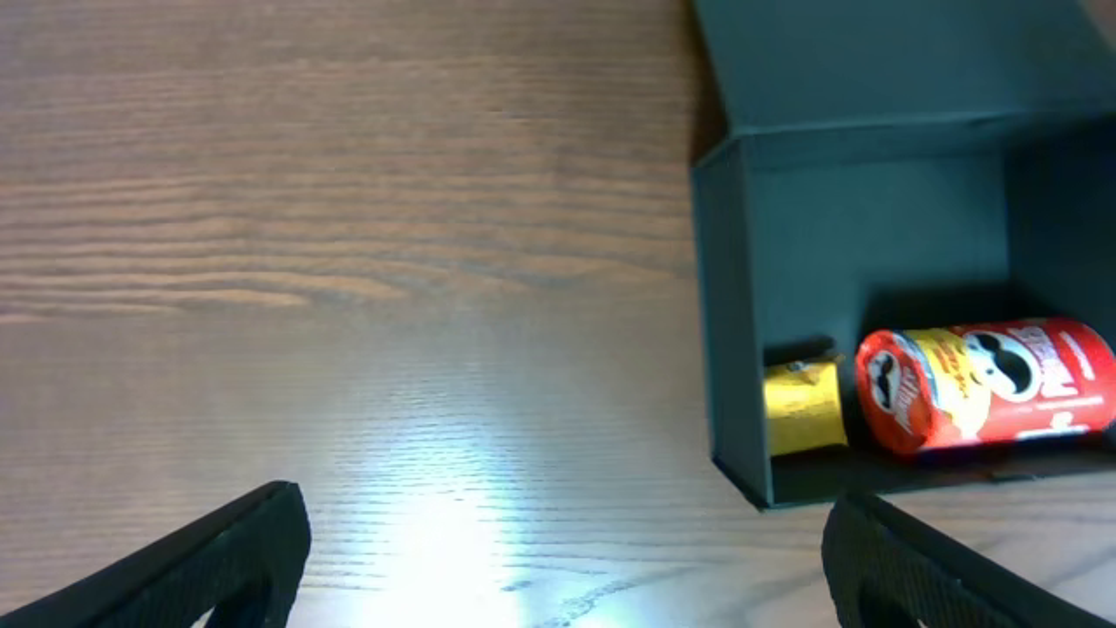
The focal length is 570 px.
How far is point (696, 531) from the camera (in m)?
0.35
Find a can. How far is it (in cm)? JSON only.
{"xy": [994, 382], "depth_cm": 28.3}
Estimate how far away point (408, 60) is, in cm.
33.6
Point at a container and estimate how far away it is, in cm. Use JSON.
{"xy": [904, 182], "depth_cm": 34.7}
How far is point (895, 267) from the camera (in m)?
0.35
